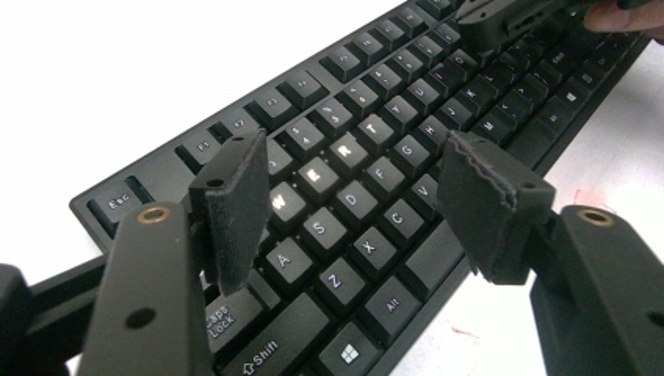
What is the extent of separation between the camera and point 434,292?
0.445 feet

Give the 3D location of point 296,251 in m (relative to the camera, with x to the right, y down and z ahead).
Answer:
(-0.013, 0.024, 0.129)

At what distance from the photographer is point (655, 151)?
21.2cm

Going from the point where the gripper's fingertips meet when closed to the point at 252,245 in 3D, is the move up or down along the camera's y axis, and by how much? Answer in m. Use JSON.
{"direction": "down", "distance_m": 0.021}

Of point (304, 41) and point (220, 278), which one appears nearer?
point (220, 278)

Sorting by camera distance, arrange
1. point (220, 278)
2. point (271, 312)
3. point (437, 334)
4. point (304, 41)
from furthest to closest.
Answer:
point (304, 41) → point (437, 334) → point (271, 312) → point (220, 278)

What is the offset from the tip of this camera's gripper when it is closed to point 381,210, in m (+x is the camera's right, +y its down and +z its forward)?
(0.016, 0.014, 0.039)

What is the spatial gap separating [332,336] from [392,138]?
0.091 metres

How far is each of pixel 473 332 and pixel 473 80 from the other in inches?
5.04

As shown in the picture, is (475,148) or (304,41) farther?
(304,41)

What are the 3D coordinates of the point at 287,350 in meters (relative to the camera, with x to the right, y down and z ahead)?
(-0.015, 0.055, 0.114)

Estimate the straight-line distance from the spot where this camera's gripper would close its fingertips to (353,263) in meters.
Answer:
0.044

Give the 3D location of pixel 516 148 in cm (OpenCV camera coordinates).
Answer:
(9.3, -2.0, 17.1)

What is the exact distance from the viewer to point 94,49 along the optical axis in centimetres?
17.9

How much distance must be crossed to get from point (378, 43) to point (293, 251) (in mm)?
123

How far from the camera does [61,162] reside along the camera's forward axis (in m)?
0.149

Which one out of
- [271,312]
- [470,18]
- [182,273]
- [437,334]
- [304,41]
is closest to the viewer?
[182,273]

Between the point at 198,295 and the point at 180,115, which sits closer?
the point at 198,295

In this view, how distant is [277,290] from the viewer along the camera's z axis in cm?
12.5

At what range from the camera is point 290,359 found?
0.113 m

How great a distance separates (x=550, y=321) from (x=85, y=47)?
0.230 m

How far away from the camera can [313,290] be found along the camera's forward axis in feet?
0.419

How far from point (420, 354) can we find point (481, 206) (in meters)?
0.082

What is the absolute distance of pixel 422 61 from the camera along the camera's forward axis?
0.189 metres

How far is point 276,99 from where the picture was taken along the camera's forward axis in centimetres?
15.7

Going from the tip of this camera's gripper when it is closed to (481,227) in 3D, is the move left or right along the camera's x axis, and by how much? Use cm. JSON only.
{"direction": "right", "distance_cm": 3.3}

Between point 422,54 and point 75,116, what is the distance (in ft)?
0.584
